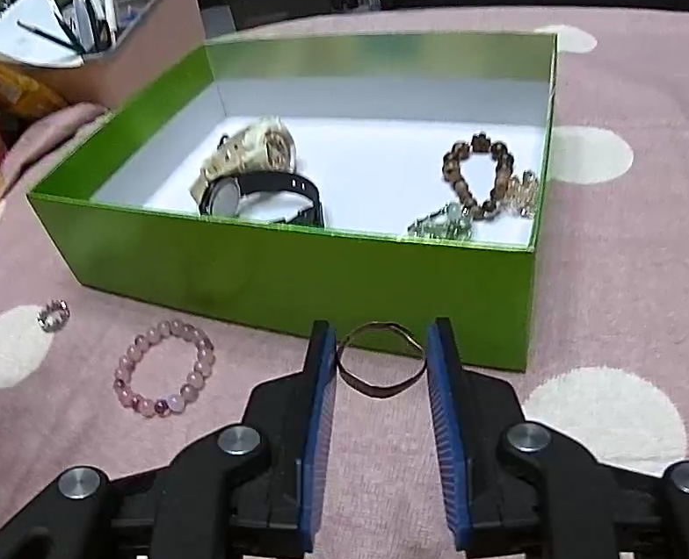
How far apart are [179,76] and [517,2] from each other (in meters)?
1.67

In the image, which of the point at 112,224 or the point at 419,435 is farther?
the point at 112,224

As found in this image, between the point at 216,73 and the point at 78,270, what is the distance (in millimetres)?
201

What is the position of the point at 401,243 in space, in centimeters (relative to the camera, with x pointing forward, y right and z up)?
(18.9, 2.0, 1.3)

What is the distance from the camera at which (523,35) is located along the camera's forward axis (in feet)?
0.99

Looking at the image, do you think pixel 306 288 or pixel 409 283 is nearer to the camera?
pixel 409 283

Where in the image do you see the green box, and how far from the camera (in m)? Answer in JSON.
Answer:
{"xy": [296, 263], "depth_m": 0.218}

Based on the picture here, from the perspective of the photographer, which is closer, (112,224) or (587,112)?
(112,224)

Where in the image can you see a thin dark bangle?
(380, 360)

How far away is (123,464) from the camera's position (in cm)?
22.7

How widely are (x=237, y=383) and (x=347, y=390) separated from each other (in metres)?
0.05

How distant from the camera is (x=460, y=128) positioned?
0.36 meters

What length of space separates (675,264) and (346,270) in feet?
0.57

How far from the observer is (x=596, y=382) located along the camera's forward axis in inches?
8.37

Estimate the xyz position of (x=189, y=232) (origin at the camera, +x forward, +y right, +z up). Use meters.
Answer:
(0.231, -0.068, 0.019)

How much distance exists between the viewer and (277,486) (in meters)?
0.08

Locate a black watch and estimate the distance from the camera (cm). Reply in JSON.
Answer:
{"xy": [261, 196], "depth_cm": 34.9}

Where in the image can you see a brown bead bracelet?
(478, 174)

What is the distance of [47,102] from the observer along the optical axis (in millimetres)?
500

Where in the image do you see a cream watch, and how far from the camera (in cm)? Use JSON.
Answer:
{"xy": [252, 154], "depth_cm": 32.5}

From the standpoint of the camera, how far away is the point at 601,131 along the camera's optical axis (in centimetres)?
33.6

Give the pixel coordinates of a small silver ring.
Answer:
(53,316)

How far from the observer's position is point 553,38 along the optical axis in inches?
11.63
